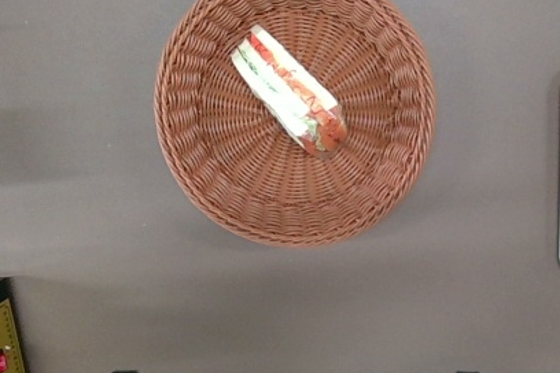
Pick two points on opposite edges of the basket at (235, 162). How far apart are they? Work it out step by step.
Actual size ≈ 28.8 cm
Opposite edges: (155, 104), (434, 104)
Size in pixels = 434 − 155 = 279 px
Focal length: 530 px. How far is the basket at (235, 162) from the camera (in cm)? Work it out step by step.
Distance from the camera = focal length × actual size / size in pixels = 530 × 28.8 / 279 = 54.7 cm
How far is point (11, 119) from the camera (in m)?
0.593
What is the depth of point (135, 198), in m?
0.619
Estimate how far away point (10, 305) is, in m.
0.634
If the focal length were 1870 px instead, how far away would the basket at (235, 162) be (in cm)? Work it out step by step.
Distance from the camera = focal length × actual size / size in pixels = 1870 × 28.8 / 279 = 193.0 cm
